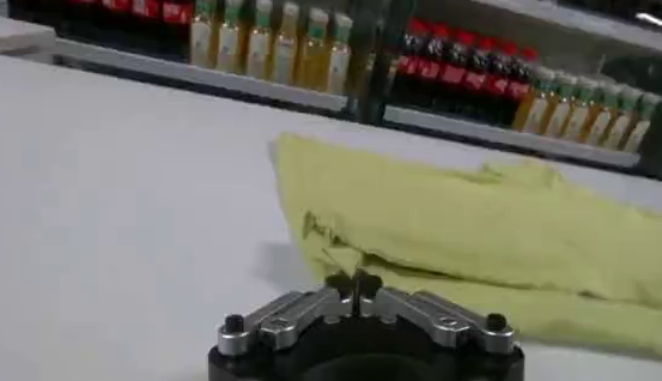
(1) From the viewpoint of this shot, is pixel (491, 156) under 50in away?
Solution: Yes.
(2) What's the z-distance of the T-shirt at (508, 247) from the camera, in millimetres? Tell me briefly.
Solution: The range from the camera to the T-shirt at (508, 247) is 346mm.
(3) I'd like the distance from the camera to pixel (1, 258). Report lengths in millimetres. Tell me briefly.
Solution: Seen from the camera, pixel (1, 258) lies at a depth of 199mm.
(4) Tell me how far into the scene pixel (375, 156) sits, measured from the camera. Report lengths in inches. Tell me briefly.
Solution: The z-distance from the camera to pixel (375, 156) is 18.8in.
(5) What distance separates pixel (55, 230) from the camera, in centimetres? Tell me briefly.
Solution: The depth of pixel (55, 230) is 22.8cm.
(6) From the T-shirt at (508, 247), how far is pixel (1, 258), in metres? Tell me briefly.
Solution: Between the T-shirt at (508, 247) and pixel (1, 258), the distance is 0.355m.
